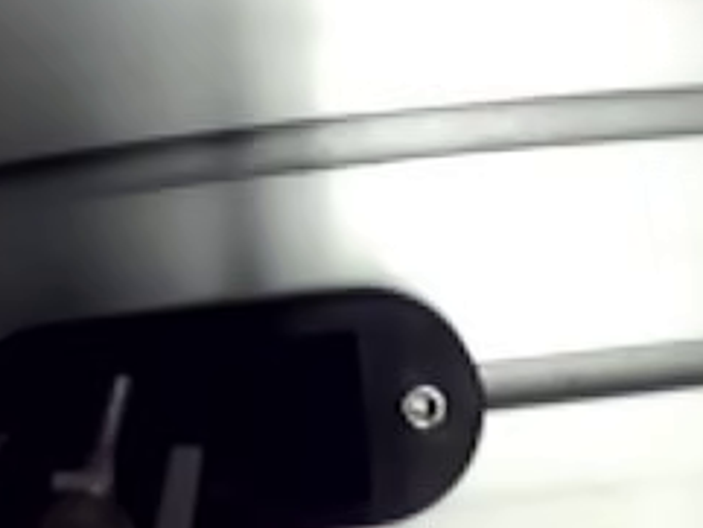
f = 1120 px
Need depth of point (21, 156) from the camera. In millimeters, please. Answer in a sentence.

Point (21, 156) lies at roughly 210 millimeters from the camera.

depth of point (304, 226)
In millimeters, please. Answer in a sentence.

The z-distance from the camera to point (304, 226) is 212 millimeters.

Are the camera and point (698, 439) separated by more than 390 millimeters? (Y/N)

N

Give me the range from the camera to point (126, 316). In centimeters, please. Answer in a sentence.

The z-distance from the camera to point (126, 316) is 21.4 centimeters.

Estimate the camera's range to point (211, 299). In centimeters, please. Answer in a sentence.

Point (211, 299) is at a depth of 21.3 centimeters.

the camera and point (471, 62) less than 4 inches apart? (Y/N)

N

